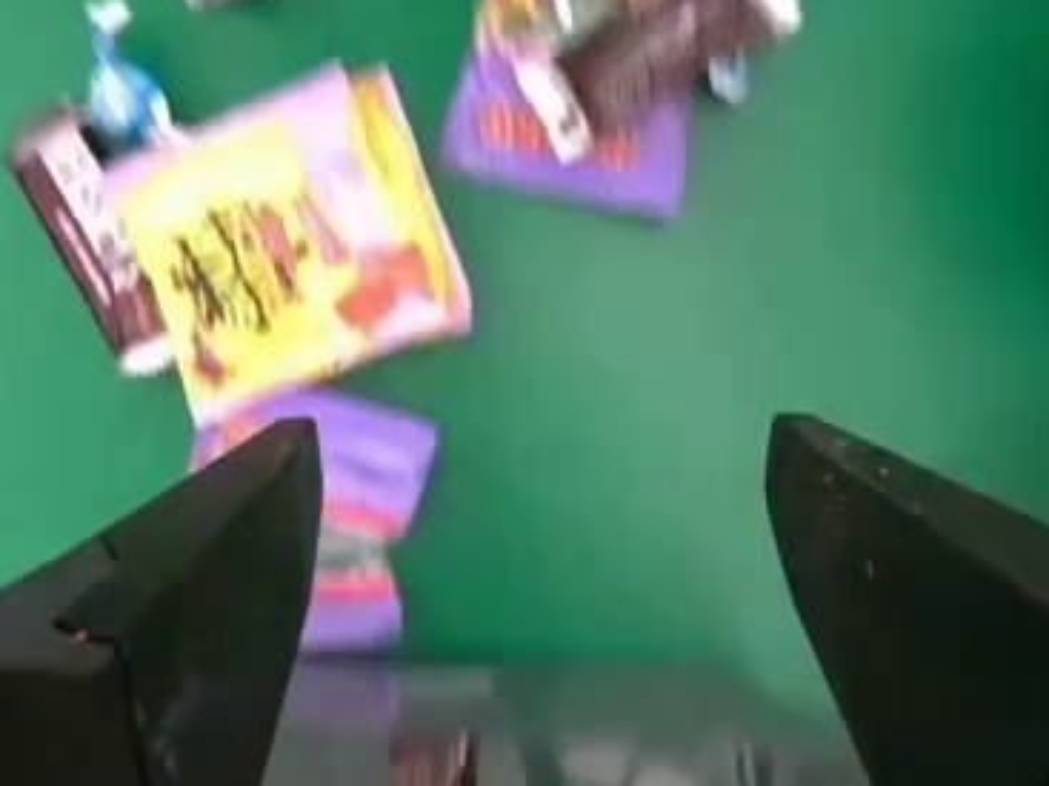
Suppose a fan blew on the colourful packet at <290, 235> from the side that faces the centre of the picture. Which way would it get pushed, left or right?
left
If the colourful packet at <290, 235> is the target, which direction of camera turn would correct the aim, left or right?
left
